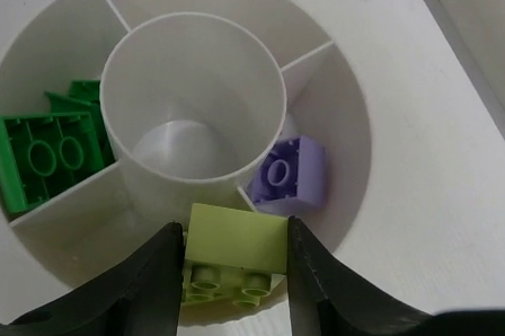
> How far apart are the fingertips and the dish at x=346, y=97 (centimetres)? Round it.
9 cm
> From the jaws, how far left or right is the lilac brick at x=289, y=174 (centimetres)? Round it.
right: 2 cm
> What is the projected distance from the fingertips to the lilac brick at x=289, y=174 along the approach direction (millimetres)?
54 mm
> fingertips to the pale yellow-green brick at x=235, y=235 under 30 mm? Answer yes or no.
yes
